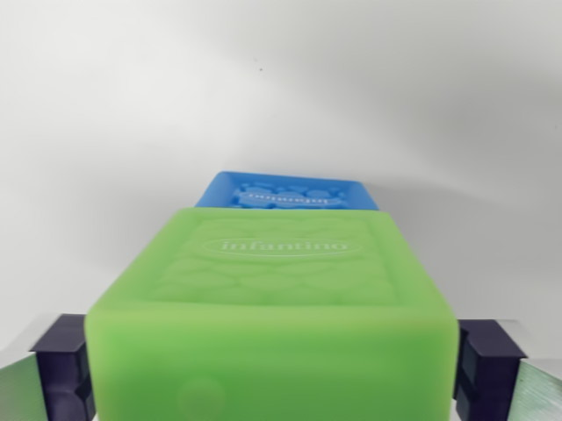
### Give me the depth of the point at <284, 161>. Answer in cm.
16.2 centimetres

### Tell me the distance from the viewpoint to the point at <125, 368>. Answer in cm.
7.2 centimetres

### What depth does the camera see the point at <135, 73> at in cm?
15.4 centimetres

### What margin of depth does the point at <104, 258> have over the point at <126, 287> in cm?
9.6 centimetres

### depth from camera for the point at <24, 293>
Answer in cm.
17.8 centimetres

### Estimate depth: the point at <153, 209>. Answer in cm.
16.8 centimetres

